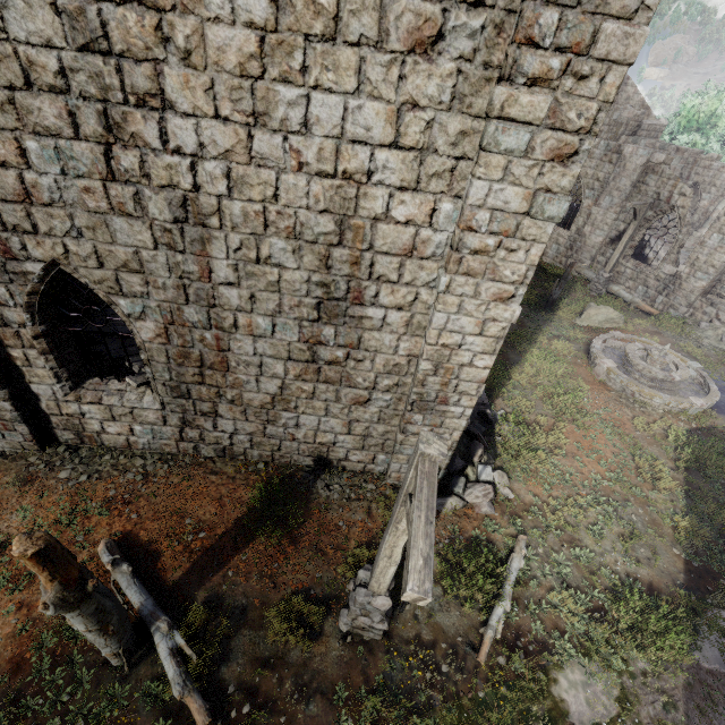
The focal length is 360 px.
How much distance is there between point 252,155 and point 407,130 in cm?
209

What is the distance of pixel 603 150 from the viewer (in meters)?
19.6

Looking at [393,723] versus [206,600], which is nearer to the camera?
[393,723]

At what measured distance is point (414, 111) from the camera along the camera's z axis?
4.50 metres

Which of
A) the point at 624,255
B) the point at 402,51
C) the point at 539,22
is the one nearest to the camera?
the point at 539,22

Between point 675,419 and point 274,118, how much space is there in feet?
46.3

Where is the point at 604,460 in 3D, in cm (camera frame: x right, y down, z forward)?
(668, 271, 1001)

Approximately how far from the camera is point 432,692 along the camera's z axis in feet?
19.0

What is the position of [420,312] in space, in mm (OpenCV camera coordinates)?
(1006, -869, 6250)

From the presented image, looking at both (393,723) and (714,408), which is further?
(714,408)

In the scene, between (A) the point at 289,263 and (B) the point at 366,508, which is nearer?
(A) the point at 289,263

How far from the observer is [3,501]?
7.57 meters

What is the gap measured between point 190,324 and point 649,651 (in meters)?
10.1

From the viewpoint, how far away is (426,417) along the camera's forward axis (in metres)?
7.39

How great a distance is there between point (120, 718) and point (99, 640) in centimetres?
132

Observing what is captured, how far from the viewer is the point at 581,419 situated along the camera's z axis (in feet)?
36.7

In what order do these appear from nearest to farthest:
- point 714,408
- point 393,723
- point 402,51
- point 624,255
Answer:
point 402,51 → point 393,723 → point 714,408 → point 624,255

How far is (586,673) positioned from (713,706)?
205 centimetres

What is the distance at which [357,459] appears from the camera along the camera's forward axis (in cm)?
876

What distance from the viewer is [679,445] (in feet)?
35.3

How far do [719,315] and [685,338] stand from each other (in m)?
2.41

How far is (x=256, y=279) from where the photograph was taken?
19.7 feet

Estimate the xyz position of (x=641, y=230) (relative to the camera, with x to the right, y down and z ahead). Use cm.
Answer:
(1462, -691, 1898)
